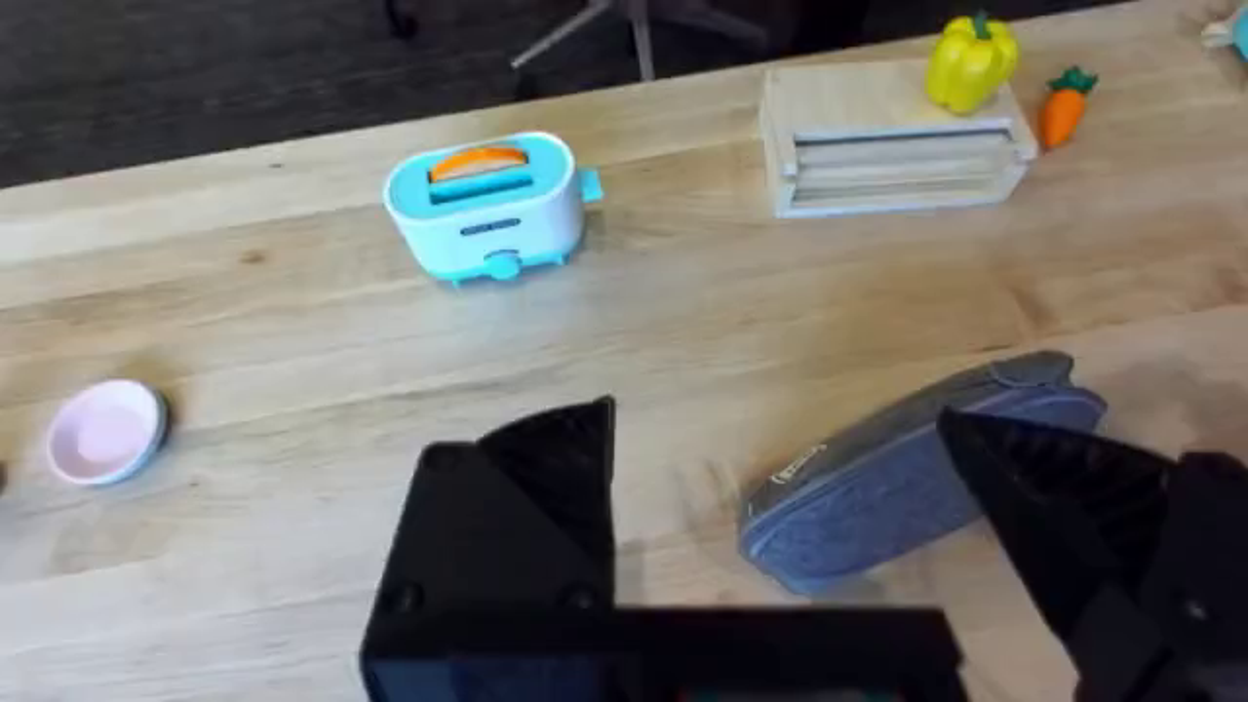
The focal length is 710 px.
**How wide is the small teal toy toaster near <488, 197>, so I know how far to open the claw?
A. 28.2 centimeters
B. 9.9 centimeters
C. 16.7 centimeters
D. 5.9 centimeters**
B.

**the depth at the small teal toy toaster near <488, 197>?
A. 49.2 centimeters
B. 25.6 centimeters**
A.

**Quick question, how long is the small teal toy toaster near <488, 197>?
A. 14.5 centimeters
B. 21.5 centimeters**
A.

